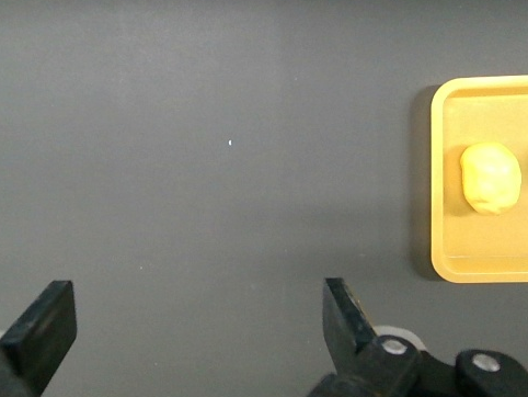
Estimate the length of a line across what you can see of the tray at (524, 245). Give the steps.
True span: about 26.4 cm
Opposite edges: (502, 77), (502, 281)
Span in the image = 281 - 77 = 204 px
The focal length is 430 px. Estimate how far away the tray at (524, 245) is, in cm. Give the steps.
Distance = focal length * true span / span in the image = 430 * 26.4 / 204 = 55.6 cm
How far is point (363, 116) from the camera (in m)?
0.567
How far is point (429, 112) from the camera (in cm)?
56.0
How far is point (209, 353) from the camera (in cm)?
61.0
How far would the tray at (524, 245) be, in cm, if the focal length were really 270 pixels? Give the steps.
Distance = focal length * true span / span in the image = 270 * 26.4 / 204 = 34.9 cm
